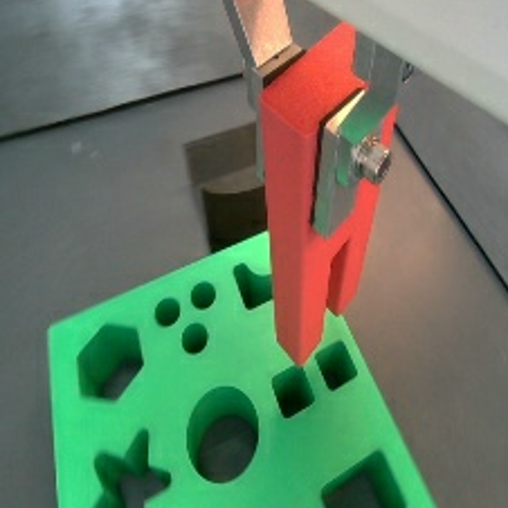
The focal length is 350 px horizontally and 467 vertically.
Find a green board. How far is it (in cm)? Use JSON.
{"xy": [142, 378], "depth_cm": 27.2}
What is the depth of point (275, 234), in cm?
16.0
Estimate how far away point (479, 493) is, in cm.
28.8
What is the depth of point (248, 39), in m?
0.120
